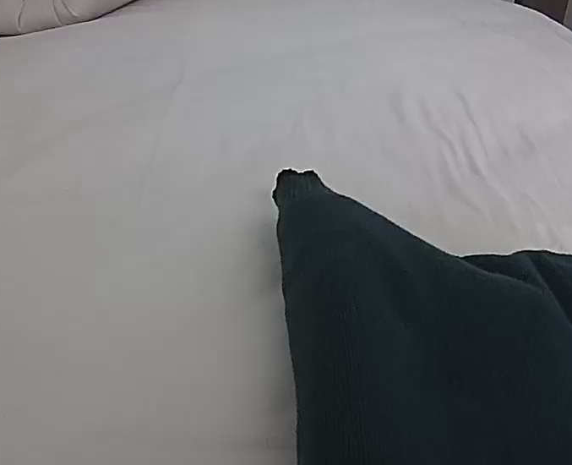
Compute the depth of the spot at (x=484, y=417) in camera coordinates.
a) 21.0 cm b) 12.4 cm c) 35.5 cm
a
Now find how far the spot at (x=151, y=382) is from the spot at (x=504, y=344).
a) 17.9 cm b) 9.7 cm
a
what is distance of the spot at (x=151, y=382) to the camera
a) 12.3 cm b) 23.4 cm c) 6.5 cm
b
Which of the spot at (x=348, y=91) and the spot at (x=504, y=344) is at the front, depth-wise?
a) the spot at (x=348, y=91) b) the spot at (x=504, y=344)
b
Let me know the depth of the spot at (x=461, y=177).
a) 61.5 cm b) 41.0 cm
b
